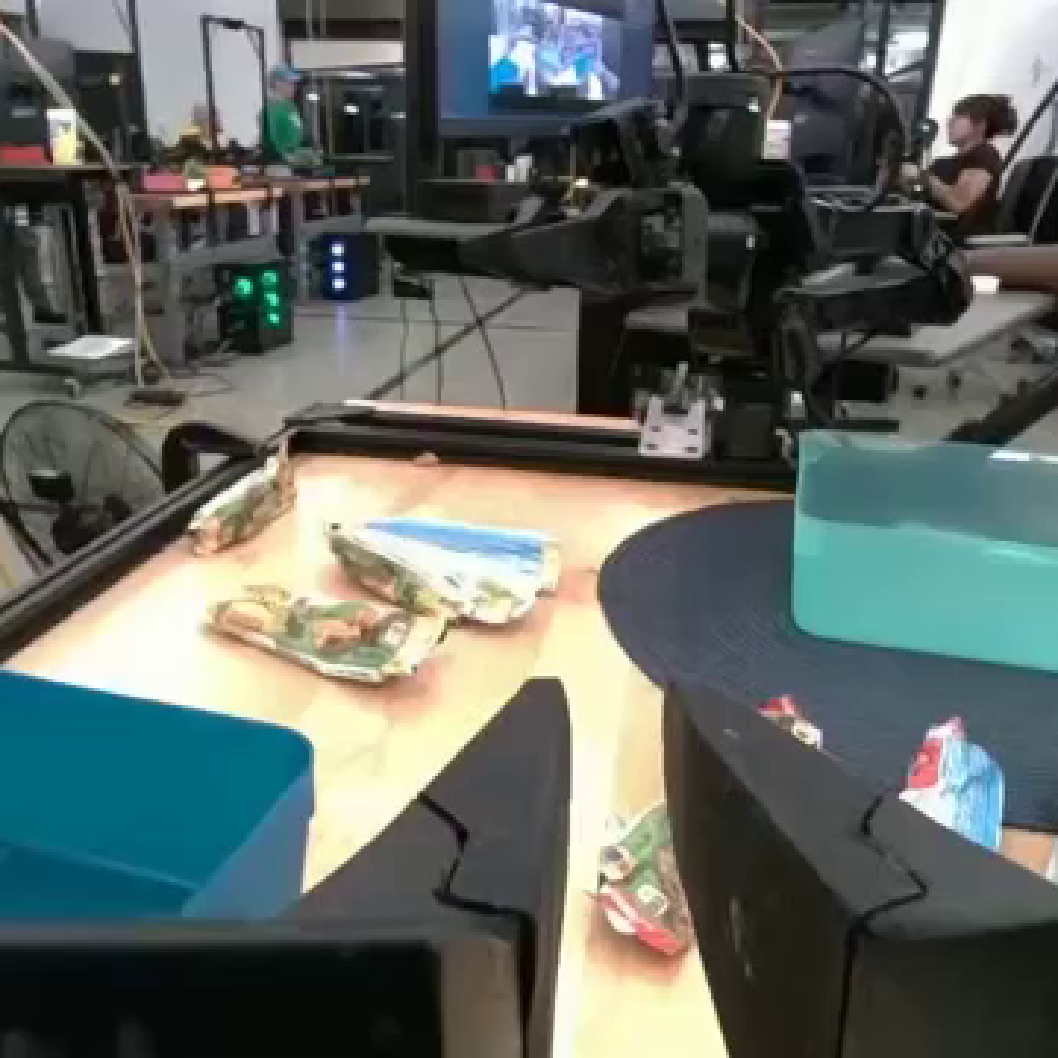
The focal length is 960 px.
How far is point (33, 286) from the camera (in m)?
3.552
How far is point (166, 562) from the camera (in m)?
0.562
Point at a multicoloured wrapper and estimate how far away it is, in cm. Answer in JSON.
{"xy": [357, 642], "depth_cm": 46.6}
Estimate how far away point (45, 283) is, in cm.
354.6
